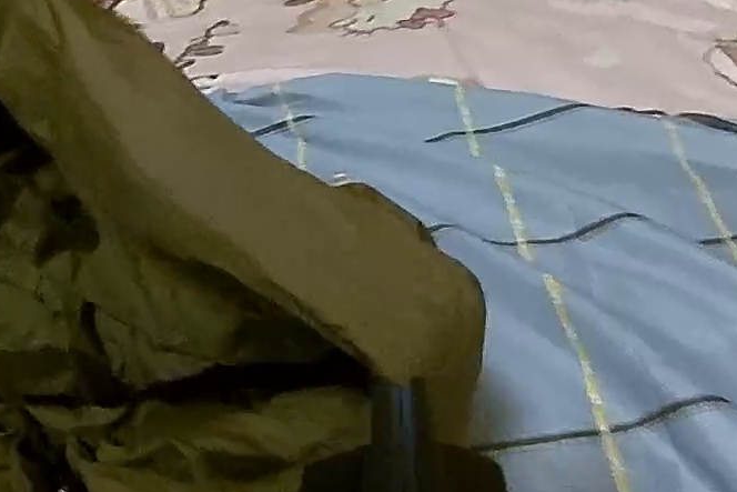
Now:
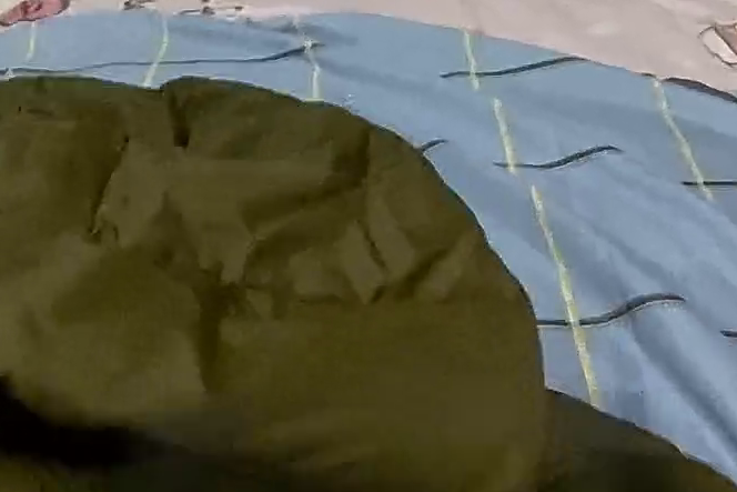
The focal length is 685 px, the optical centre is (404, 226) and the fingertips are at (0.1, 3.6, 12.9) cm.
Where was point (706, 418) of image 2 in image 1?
out of view
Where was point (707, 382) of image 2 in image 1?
out of view
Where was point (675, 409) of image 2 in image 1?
out of view
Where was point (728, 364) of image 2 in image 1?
out of view
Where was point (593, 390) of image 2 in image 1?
out of view
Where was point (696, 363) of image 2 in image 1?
out of view
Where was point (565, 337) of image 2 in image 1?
[595, 450]
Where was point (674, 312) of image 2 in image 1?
[714, 416]
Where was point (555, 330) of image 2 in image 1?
[583, 443]
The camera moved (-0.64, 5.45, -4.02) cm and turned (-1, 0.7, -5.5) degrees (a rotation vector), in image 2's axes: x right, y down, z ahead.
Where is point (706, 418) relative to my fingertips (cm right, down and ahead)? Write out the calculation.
Same point in image 1: out of view, so can't triangulate
Depth ≈ 31.2 cm
Right of the camera ≈ 15.2 cm
Down from the camera ≈ 9.7 cm
From the fingertips = (right, down, depth) - fingertips = (15.2, 9.7, 31.2) - (0.1, 3.6, 12.9) = (15.1, 6.1, 18.3) cm
Between the fingers? no
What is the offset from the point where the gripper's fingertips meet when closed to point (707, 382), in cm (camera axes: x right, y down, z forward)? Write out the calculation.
Same point in image 1: out of view, so can't triangulate
Depth ≈ 32.2 cm
Right of the camera ≈ 15.6 cm
Down from the camera ≈ 8.0 cm
From the fingertips = (right, down, depth) - fingertips = (15.6, 8.0, 32.2) - (0.1, 3.6, 12.9) = (15.5, 4.4, 19.3) cm
Between the fingers? no
